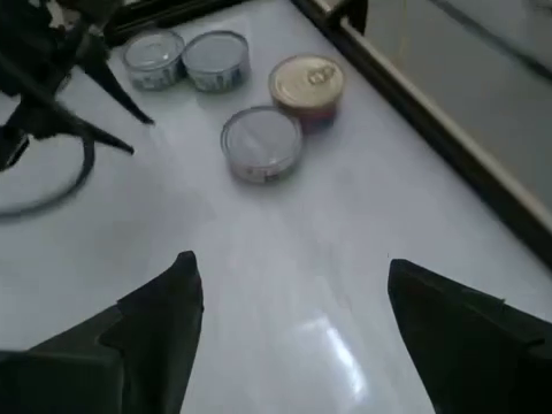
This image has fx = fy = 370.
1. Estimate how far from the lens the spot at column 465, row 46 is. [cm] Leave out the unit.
179.6
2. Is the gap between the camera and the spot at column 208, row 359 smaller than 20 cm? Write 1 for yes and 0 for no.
0
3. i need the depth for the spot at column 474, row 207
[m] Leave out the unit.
0.359
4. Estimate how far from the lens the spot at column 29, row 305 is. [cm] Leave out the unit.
34.3
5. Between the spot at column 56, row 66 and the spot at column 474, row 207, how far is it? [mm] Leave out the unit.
387
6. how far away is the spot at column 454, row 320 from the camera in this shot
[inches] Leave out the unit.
3.0
